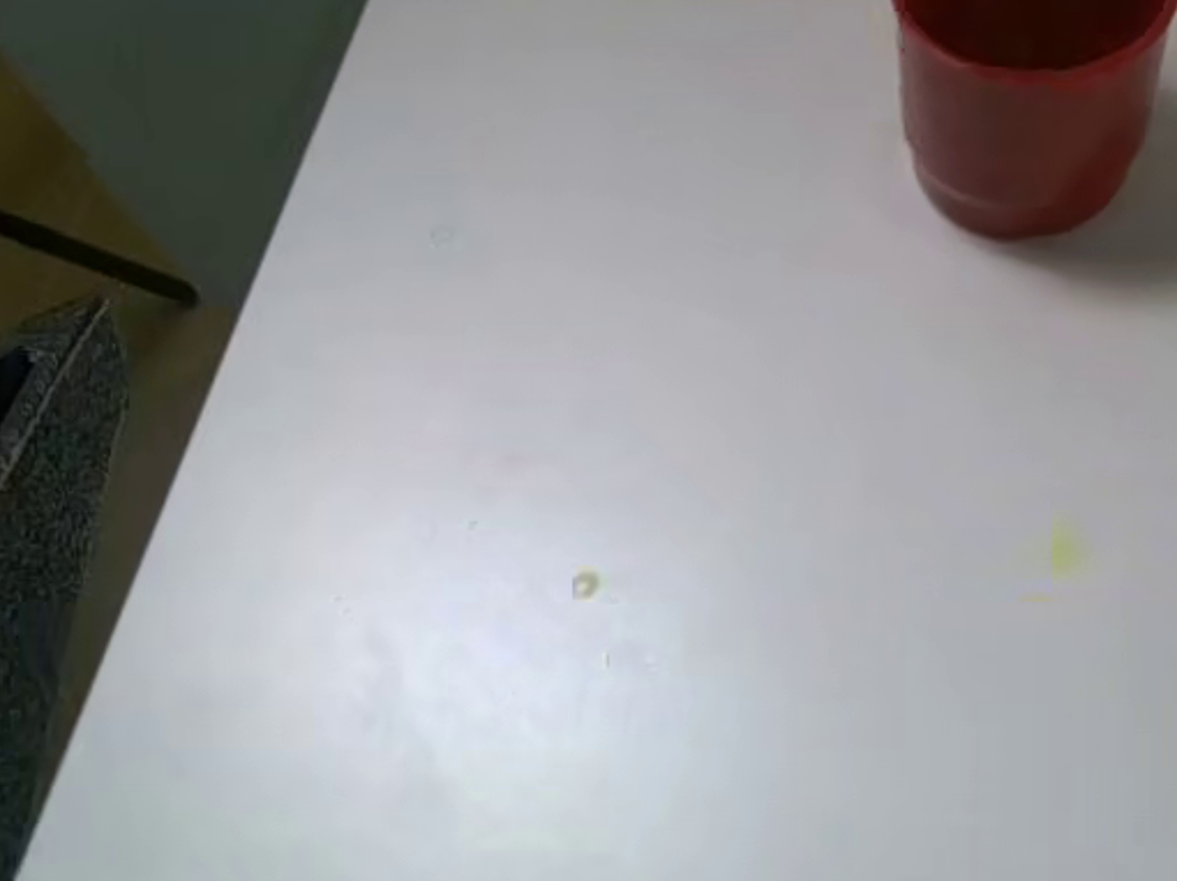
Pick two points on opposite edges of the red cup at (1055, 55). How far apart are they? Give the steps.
Real size ≈ 7.0 cm
Edge pixels: (901, 55), (1159, 55)
Size in pixels = 1159 - 901 = 258 px
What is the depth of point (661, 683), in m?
0.445
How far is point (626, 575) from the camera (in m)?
0.465
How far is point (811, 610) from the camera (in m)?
0.447
